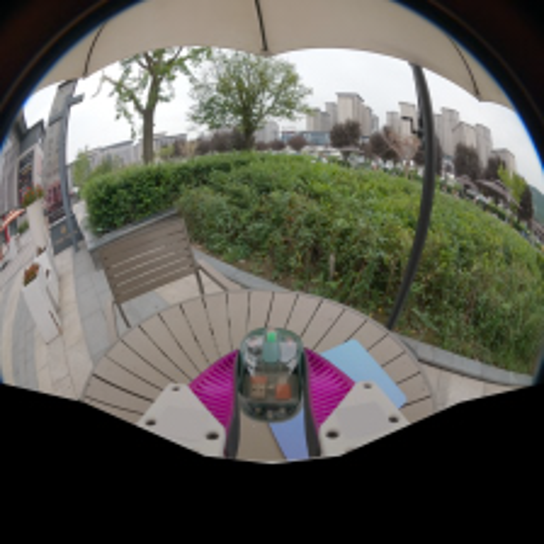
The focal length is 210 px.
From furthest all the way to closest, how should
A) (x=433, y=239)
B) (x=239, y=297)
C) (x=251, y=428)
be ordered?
1. (x=433, y=239)
2. (x=239, y=297)
3. (x=251, y=428)

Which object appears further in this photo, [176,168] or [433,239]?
[176,168]

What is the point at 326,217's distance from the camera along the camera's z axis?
5.796 ft

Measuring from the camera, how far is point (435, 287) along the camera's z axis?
1.238m

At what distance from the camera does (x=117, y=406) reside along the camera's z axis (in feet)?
0.916

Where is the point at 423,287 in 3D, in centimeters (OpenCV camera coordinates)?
(112.8, 12.3, 128.2)

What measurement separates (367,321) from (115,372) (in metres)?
0.660

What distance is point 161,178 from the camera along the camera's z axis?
281.7cm

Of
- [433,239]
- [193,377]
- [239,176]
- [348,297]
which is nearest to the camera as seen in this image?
[193,377]

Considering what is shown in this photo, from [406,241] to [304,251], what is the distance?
88.2 centimetres

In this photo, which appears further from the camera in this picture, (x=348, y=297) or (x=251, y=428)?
(x=348, y=297)

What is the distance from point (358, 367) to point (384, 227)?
1.299 metres

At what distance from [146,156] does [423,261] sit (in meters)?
5.061

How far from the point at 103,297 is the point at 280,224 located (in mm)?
2084

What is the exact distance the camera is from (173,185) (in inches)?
119.37

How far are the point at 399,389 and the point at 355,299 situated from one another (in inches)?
52.84

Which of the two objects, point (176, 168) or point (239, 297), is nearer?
point (239, 297)

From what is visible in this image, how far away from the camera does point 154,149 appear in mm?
3541

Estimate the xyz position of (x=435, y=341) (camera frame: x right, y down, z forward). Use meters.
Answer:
(1.259, 0.539, 1.192)

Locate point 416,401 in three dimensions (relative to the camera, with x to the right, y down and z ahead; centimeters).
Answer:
(29.7, 27.0, 29.1)

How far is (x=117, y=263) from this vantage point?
31.90 inches

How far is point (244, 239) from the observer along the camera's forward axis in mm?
2332

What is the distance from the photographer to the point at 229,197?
2439mm
